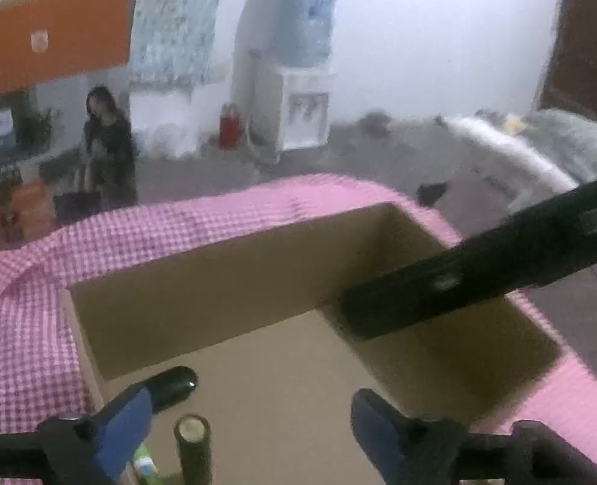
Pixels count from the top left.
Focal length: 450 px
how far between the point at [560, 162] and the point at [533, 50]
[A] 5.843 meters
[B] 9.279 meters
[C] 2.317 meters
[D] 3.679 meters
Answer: C
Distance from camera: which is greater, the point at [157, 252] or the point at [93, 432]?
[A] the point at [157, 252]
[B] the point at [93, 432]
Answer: A
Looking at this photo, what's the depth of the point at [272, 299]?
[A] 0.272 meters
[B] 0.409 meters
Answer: B
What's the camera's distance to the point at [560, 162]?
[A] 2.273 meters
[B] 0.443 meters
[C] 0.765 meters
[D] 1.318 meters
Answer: C
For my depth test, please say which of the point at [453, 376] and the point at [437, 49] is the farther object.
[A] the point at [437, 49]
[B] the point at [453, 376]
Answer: A
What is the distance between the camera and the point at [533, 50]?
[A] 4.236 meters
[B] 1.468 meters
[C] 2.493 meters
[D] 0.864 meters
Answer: C
